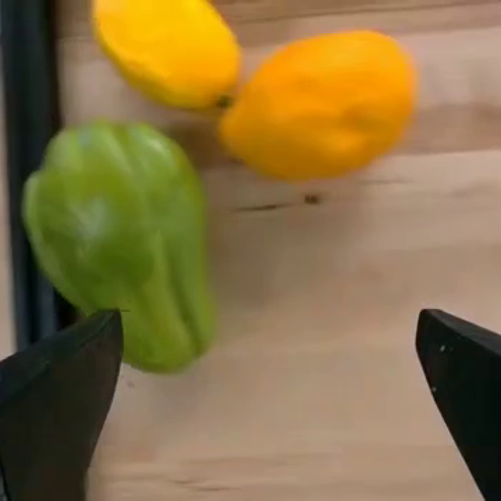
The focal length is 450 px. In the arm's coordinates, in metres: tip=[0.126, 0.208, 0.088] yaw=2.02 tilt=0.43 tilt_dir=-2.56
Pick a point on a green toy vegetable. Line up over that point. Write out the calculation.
Green toy vegetable: pixel (125, 235)
Going straight down, the gripper lands at: (270, 312)
Offset right in the image ≈ -0.049 m
Offset up in the image ≈ 0.029 m
Image right, in the arm's axes = (cos(yaw), sin(yaw)) = (cos(2.02), sin(2.02)) = (-0.434, 0.901)
Image up, in the arm's axes = (-sin(yaw), cos(yaw)) = (-0.901, -0.434)
Move = offset right · image right + offset up · image up = -0.049 · (-0.434, 0.901) + 0.029 · (-0.901, -0.434) = (-0.005, -0.057) m
New position = tip + move = (0.126, 0.208) + (-0.005, -0.057) = (0.121, 0.151) m
Distance to move = √((-0.005)² + (-0.057)²) = 0.057 m
Lined up before moving (within 0.02 m)? 0.057 ≥ 0.02, so no
